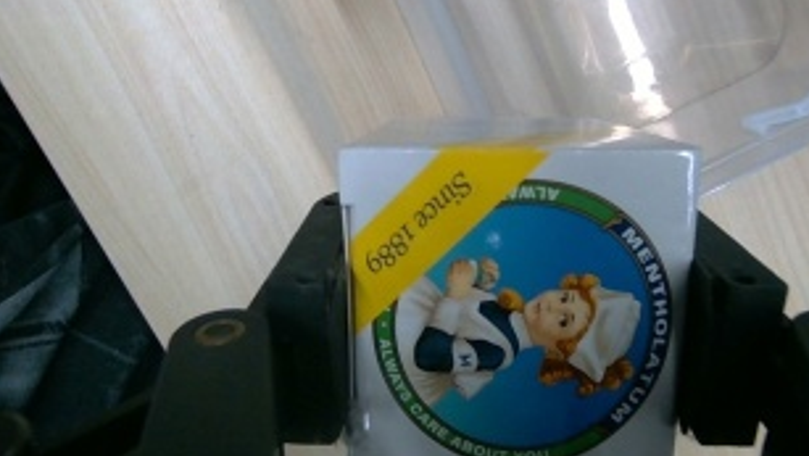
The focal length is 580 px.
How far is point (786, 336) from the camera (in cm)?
7.2
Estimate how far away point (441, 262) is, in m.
0.080
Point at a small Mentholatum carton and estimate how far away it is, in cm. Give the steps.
Location: (523, 217)
Edges: (351, 301), (681, 301)
Apparent span = 681 - 351 = 330 px
True span ≈ 4.7 cm
Depth = focal length · true span / apparent span = 580 · 4.7 / 330 = 8.3 cm
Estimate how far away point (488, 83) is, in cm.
27.0
